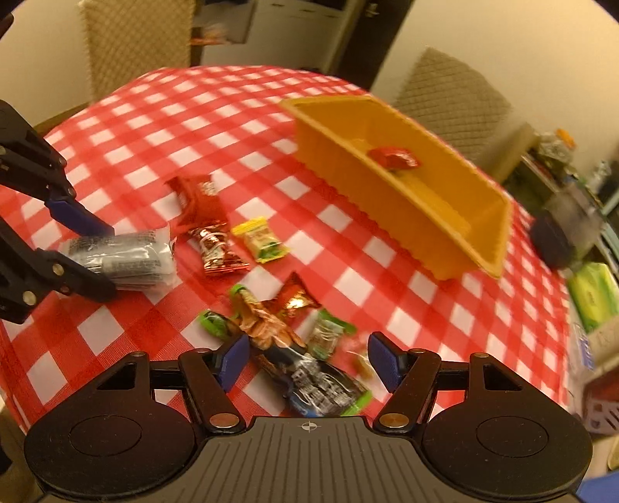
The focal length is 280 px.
[INFO] depth at the point at [171, 52]: 71.5 cm
[INFO] farther one between the point at [233, 146] and the point at [89, 338]: the point at [233, 146]
[INFO] the point at [135, 301] distance from lens: 17.2 cm
[INFO] nearer of the point at [411, 125] and the point at [372, 235]: the point at [372, 235]
[INFO] range to the point at [294, 31]: 197.2 cm
[INFO] measured distance the point at [233, 146] to the point at [171, 52]: 83.4 cm
